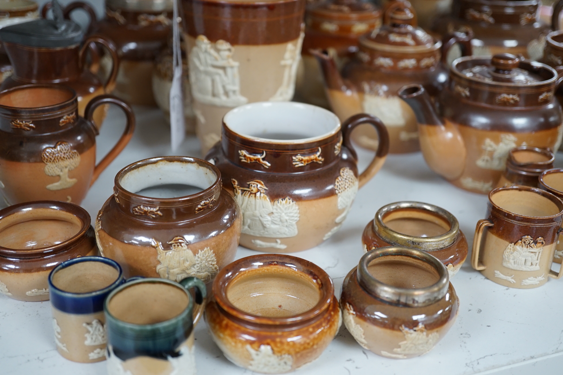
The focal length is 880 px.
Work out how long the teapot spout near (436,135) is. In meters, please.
0.079m
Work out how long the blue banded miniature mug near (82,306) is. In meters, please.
0.059m
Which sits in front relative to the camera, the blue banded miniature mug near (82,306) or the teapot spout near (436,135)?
The blue banded miniature mug
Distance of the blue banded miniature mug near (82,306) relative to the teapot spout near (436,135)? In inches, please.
12.1in
